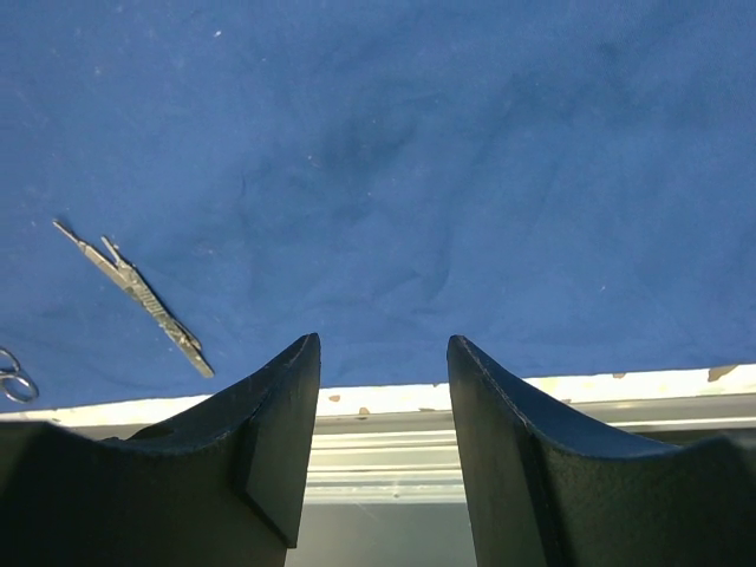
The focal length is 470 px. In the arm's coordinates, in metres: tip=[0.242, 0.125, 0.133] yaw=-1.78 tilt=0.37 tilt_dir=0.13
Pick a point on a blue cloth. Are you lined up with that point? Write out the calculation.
Blue cloth: pixel (384, 176)
Going straight down, the gripper lands at: (413, 214)
Gap right in the picture ≈ -0.016 m
Gap up in the picture ≈ 0.021 m
Picture right, in the arm's axes = (cos(yaw), sin(yaw)) = (cos(-1.78), sin(-1.78)) = (-0.208, -0.978)
Picture up, in the arm's axes = (-sin(yaw), cos(yaw)) = (0.978, -0.208)
Move = gap right * picture right + gap up * picture up = -0.016 * (-0.208, -0.978) + 0.021 * (0.978, -0.208) = (0.024, 0.011) m
Goal = tip + move = (0.242, 0.125) + (0.024, 0.011) = (0.266, 0.136) m
Length of the move = sqrt(0.024^2 + 0.011^2) = 0.026 m
Lined up (within 0.02 m)? 0.026 >= 0.02, so no
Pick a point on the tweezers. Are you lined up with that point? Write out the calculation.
Tweezers: pixel (119, 271)
Going straight down, the gripper lands at: (413, 214)
Gap right in the picture ≈ -0.183 m
Gap up in the picture ≈ -0.043 m
Picture right, in the arm's axes = (cos(yaw), sin(yaw)) = (cos(-1.78), sin(-1.78)) = (-0.208, -0.978)
Picture up, in the arm's axes = (-sin(yaw), cos(yaw)) = (0.978, -0.208)
Move = gap right * picture right + gap up * picture up = -0.183 * (-0.208, -0.978) + (-0.043) * (0.978, -0.208) = (-0.004, 0.188) m
Goal = tip + move = (0.242, 0.125) + (-0.004, 0.188) = (0.238, 0.313) m
Length of the move = sqrt((-0.004)^2 + 0.188^2) = 0.188 m
Lined up (within 0.02 m)? 0.188 >= 0.02, so no
